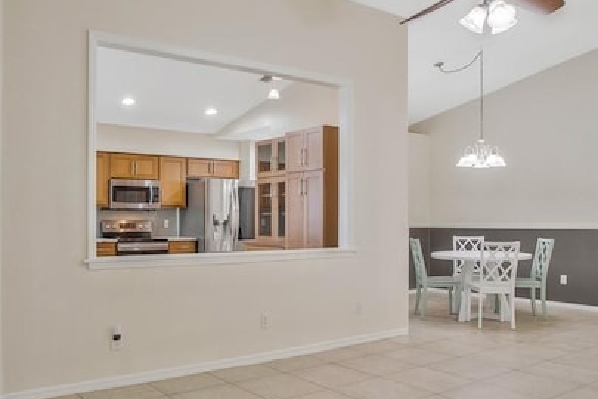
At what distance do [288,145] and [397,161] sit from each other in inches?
51.8

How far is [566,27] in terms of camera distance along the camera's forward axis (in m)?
6.53

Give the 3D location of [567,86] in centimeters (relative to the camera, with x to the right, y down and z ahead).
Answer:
(338, -143, 747)

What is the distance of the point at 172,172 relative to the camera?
25.6 feet

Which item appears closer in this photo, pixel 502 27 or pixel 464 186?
pixel 502 27

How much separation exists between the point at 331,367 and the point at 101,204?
13.4 feet

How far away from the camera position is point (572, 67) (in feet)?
24.4

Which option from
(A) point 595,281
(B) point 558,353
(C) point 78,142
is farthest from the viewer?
(A) point 595,281

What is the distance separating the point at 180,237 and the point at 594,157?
5.45 metres

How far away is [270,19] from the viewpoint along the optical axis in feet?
14.8

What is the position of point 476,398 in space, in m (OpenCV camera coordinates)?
(1.13, 1.28, 3.67)

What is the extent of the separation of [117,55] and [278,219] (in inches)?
99.4

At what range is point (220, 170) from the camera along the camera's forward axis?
8.32m

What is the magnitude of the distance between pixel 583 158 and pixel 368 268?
3.77 metres

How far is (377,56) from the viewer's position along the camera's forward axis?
210 inches

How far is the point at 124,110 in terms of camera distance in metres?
6.95

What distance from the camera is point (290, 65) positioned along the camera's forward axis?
4648mm

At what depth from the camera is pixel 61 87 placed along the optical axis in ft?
11.2

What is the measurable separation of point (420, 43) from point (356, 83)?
1585 millimetres

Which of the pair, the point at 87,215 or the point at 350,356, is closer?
the point at 87,215

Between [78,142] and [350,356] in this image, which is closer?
[78,142]

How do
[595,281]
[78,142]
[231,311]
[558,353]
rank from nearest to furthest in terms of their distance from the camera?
1. [78,142]
2. [231,311]
3. [558,353]
4. [595,281]

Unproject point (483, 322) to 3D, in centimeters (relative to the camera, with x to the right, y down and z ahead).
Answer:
(203, 138, 637)
